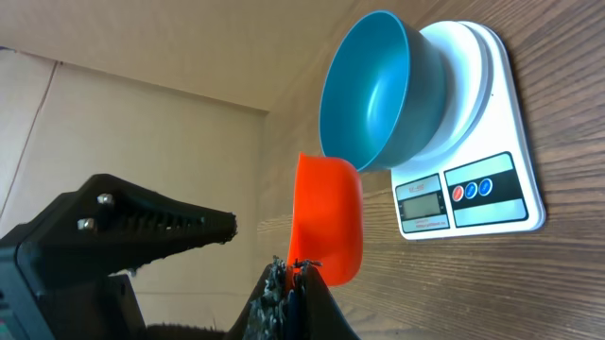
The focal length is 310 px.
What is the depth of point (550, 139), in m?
0.237
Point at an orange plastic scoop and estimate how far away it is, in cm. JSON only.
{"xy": [326, 239], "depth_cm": 12.5}
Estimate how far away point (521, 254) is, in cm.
24.6
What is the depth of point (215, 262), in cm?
92.5
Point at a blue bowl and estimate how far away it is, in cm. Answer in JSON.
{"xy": [383, 97], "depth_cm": 38.4}
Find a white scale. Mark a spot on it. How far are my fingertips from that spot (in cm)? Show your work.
Where the fingertips would meet: at (299, 281), depth ≈ 9.5 cm
White scale: at (465, 187), depth ≈ 28.0 cm
Ahead = object depth − fingertip depth = 28.0 − 9.5 = 18.5 cm
Right of the fingertips ≈ 15.2 cm
Down from the fingertips ≈ -1.7 cm
Distance = √(ahead² + right² + down²) = √(18.5² + 15.2² + (-1.7)²) = 24.0 cm
